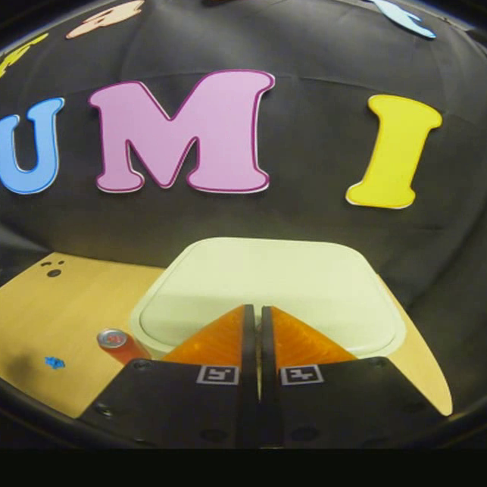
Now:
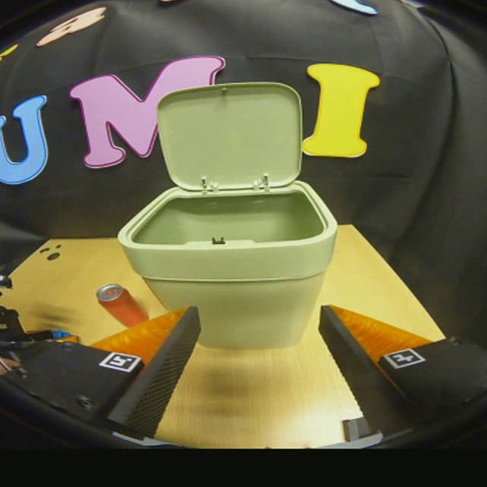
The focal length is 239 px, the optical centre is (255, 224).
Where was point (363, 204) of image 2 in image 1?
[395, 254]
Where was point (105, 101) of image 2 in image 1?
[128, 114]
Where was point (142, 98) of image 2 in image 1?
[170, 115]
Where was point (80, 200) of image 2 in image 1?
[89, 221]
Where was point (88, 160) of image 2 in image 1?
[102, 181]
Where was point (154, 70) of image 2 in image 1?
[188, 82]
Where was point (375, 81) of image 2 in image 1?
[437, 120]
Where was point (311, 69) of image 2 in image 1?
[372, 100]
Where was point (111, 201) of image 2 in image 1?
[123, 227]
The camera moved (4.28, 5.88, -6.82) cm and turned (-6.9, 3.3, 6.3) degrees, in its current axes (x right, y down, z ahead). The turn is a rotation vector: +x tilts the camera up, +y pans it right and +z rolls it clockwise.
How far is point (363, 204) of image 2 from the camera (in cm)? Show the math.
In image 1: (395, 254)
Lens distortion: too large to triangulate
Depth ≈ 69.2 cm
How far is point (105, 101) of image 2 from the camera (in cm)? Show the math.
In image 1: (128, 114)
Lens distortion: too large to triangulate
Depth ≈ 37.6 cm
